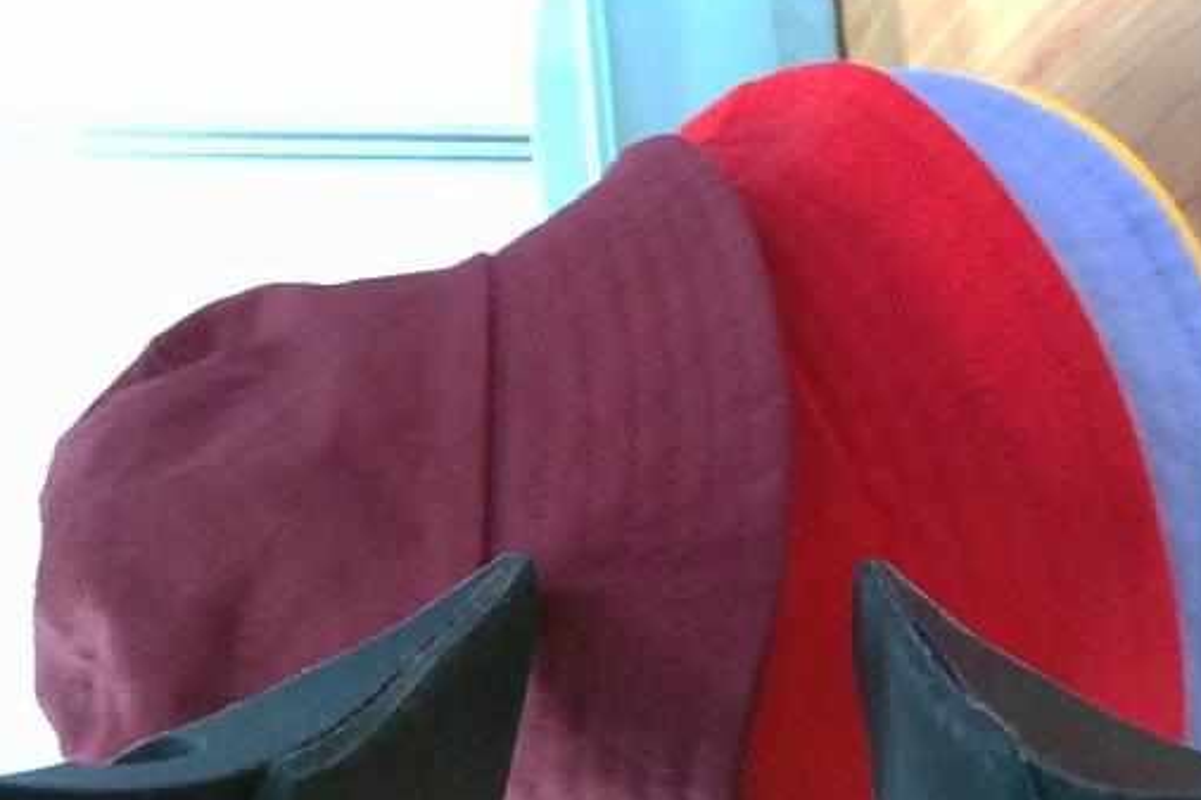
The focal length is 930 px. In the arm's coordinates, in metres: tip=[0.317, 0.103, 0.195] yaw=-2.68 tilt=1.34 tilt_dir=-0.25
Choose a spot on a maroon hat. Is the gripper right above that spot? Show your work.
Maroon hat: at (314, 454)
Going straight down, the gripper lands at: (950, 556)
Error right in the image ≈ -0.043 m
Error up in the image ≈ 0.016 m
Image right, in the arm's axes = (cos(yaw), sin(yaw)) = (cos(-2.68), sin(-2.68)) = (-0.895, -0.445)
Image up, in the arm's axes = (-sin(yaw), cos(yaw)) = (0.445, -0.895)
Move = error right × image right + error up × image up = -0.043 × (-0.895, -0.445) + 0.016 × (0.445, -0.895) = (0.046, 0.005) m
Target = tip + move = (0.317, 0.103) + (0.046, 0.005) = (0.363, 0.108) m
Distance to move = √(0.046² + 0.005²) = 0.046 m
Lined up (within 0.02 m)? 0.046 ≥ 0.02, so no
